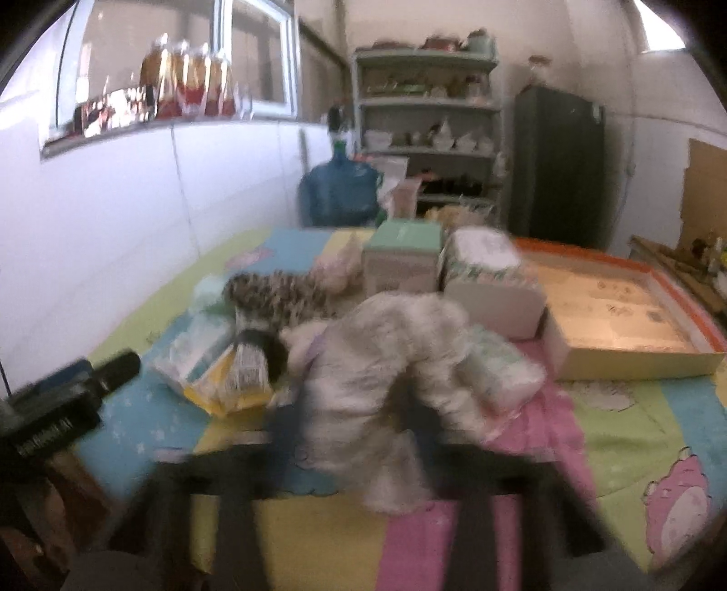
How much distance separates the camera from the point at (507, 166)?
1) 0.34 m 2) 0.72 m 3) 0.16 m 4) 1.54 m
4) 1.54 m
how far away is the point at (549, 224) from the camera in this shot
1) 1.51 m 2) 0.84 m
1) 1.51 m
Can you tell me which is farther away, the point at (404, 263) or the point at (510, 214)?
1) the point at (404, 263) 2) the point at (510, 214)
2) the point at (510, 214)
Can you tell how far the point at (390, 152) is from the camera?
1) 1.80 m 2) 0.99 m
1) 1.80 m
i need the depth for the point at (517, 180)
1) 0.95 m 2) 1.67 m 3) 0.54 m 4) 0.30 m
2) 1.67 m
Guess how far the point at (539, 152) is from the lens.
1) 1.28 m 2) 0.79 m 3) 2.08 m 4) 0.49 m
1) 1.28 m
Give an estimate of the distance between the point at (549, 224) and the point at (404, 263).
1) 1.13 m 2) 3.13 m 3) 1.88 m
3) 1.88 m
